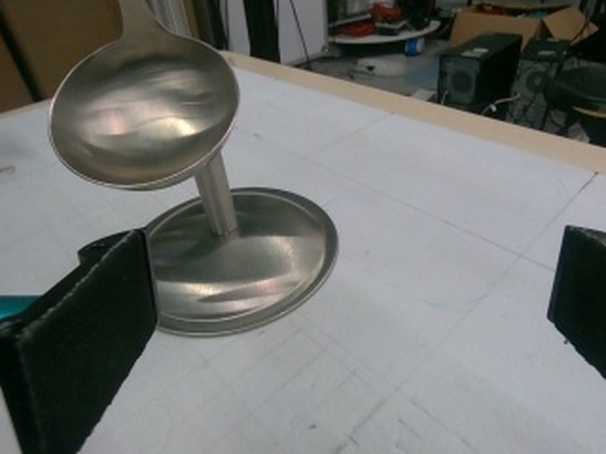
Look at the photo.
1. What is the distance between the camera and pixel 523,375? Roughly is fine.
19 cm, roughly.
2. Is it pixel 273,80 or the ladle bowl at pixel 142,118 that's closer to the camera?
the ladle bowl at pixel 142,118
3. Check if pixel 241,307 is closer to camera than pixel 194,31. Return a boolean.
true
4. Is pixel 417,48 farther from the camera than pixel 313,347, or is it the other way around?
It's pixel 417,48.
